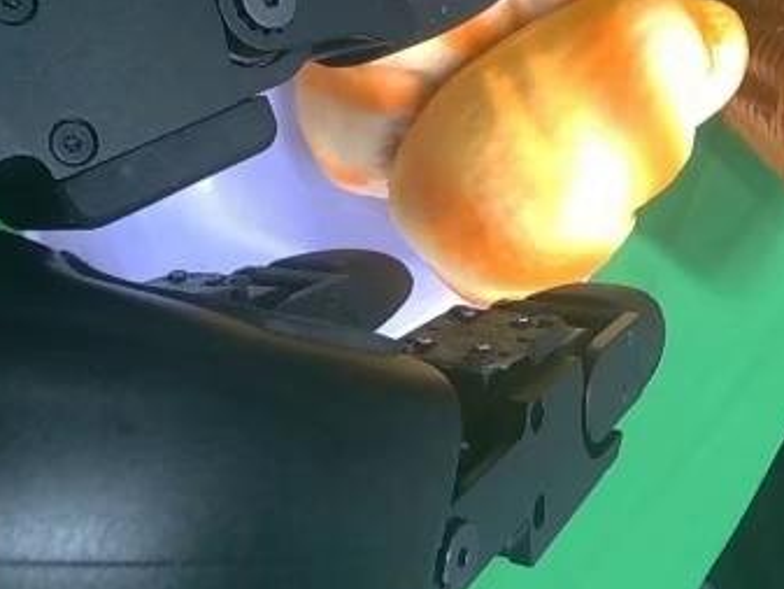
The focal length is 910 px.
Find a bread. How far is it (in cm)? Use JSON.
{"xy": [524, 168], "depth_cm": 19.4}
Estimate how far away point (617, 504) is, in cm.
42.3
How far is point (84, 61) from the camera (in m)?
0.098
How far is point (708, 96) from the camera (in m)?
0.212
